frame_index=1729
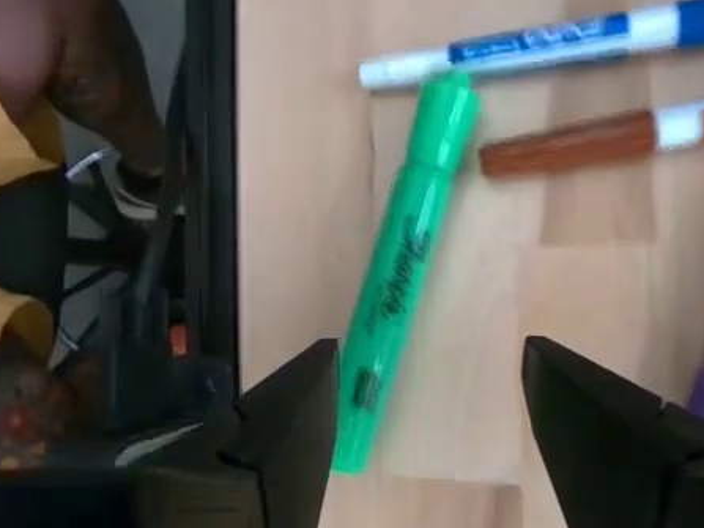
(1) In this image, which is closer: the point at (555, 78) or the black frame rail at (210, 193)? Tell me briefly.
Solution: The point at (555, 78), it seems.
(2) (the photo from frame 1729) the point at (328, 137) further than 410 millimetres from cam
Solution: No
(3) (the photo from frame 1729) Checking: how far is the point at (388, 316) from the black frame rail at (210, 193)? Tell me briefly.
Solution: It's about 82 millimetres.
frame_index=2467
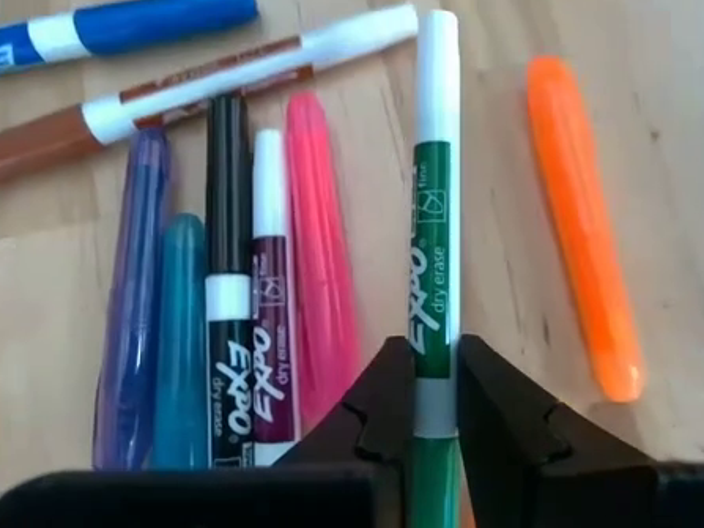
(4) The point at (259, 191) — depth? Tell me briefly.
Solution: Depth: 130 millimetres.
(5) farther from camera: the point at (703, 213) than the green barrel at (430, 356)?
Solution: Yes
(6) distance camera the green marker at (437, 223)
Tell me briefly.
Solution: 95 millimetres, roughly.
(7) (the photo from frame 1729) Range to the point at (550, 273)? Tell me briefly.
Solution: Depth: 144 millimetres.
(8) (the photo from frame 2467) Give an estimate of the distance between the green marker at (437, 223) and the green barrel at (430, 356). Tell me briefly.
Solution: I'd say 25 millimetres.
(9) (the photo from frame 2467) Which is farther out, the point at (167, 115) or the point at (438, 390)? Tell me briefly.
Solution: The point at (167, 115) lies farther out.
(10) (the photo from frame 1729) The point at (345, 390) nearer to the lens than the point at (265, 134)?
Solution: Yes
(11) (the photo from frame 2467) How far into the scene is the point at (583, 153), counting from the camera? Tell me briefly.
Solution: About 125 millimetres from the camera.
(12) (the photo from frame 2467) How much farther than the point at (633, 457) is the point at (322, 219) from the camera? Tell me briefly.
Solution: Close to 74 millimetres.
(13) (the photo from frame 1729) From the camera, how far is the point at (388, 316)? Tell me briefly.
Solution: I'd say 144 millimetres.
